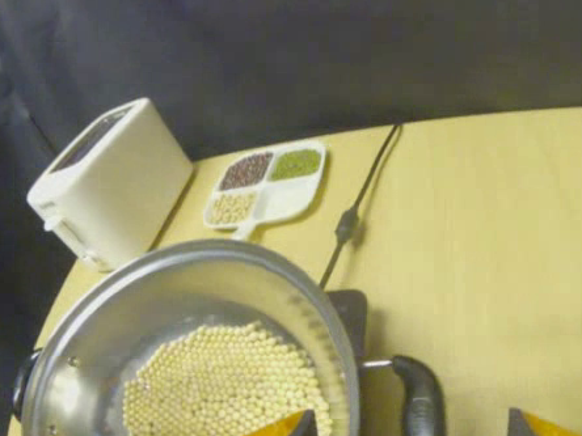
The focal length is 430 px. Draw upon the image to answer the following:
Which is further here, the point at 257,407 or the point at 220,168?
the point at 220,168

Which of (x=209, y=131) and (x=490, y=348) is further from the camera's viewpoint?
(x=209, y=131)

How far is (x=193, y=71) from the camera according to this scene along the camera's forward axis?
0.57m

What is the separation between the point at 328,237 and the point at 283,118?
29.4 centimetres

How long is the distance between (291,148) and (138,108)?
21.0 cm

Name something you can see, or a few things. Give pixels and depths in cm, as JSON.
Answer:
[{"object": "pot", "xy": [190, 372], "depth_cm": 29.8}]

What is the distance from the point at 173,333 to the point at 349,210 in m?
0.20

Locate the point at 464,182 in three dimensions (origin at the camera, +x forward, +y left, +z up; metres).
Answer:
(0.375, -0.165, 0.041)

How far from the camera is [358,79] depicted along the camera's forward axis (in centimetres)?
53.4

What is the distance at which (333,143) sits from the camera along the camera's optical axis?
0.51m

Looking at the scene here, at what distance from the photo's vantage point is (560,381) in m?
0.20

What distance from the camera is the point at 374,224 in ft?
1.21

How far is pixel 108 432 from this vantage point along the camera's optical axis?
0.887ft

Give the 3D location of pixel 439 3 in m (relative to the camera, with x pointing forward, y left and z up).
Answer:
(0.427, -0.157, 0.304)

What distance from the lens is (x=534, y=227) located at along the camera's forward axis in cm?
30.1

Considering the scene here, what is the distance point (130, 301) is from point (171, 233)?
19.2 centimetres

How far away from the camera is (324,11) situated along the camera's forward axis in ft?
1.55

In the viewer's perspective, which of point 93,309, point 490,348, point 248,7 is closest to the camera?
point 490,348
